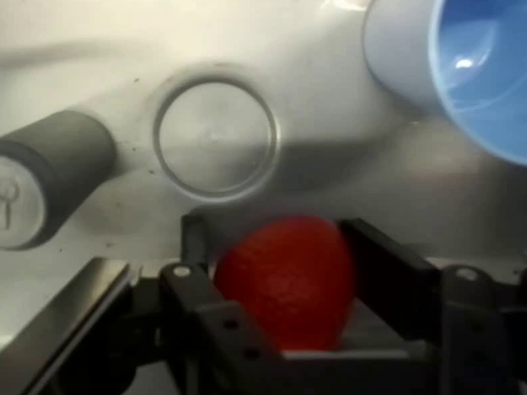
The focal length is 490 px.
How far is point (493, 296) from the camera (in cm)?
11.5
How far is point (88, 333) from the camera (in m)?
0.099
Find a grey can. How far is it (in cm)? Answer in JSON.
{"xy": [36, 175], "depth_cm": 11.7}
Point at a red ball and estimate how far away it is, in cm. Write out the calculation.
Position in the image: (296, 283)
Endpoints: (252, 232), (344, 324)
Apparent size = sqrt((344 - 252)**2 + (324 - 232)**2) = 130 px
Real size ~ 3.8 cm
Distance from the camera = focal length * real size / apparent size = 490 * 3.8 / 130 = 14.3 cm
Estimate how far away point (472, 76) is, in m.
0.146
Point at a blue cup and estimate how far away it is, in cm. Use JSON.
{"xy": [511, 55], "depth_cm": 13.5}
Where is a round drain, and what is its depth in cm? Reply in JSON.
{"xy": [215, 139], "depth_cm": 16.7}
